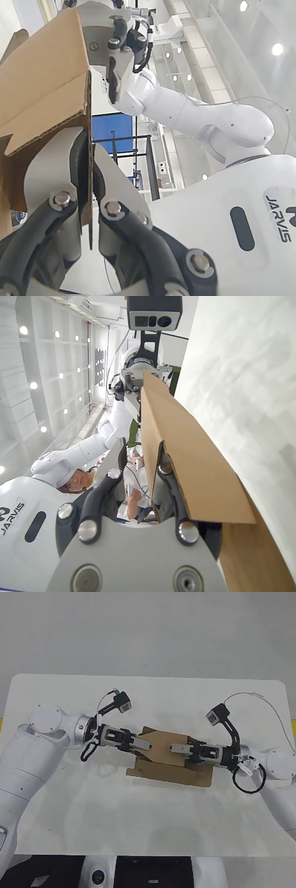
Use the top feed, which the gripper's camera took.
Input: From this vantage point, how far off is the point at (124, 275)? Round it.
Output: 8 cm, roughly.
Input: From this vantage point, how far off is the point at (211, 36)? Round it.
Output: 589 cm, roughly.
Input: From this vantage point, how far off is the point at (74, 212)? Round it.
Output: 8 cm, roughly.
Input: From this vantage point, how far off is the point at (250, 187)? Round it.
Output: 43 cm, roughly.
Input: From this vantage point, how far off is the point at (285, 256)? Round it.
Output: 36 cm, roughly.
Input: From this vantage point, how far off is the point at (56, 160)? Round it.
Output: 10 cm, roughly.
